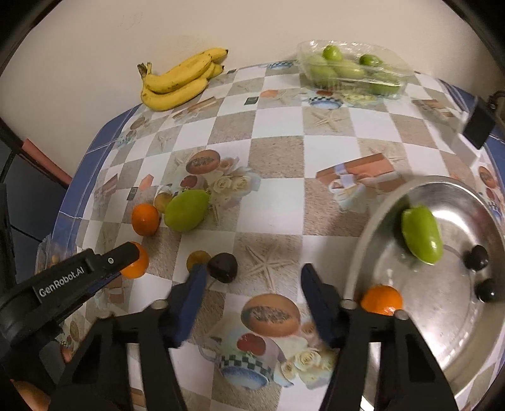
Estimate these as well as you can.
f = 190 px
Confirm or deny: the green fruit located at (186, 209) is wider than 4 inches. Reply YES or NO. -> NO.
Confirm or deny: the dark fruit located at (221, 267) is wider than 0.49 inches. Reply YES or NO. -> YES.
